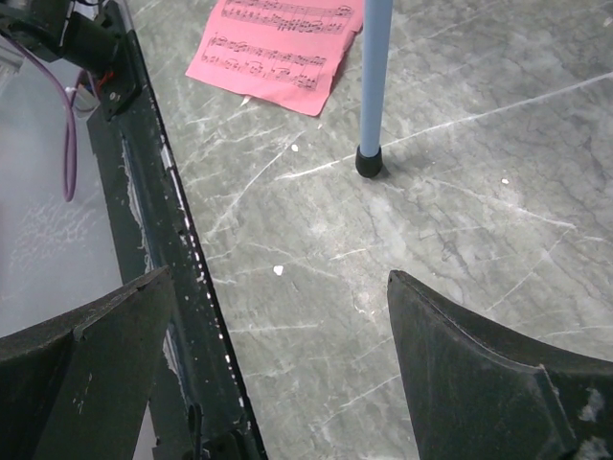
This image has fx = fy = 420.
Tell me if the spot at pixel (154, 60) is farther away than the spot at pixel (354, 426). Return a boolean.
True
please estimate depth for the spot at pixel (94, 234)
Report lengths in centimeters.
Approx. 51.4 centimetres.
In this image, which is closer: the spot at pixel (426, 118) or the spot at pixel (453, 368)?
The spot at pixel (453, 368).
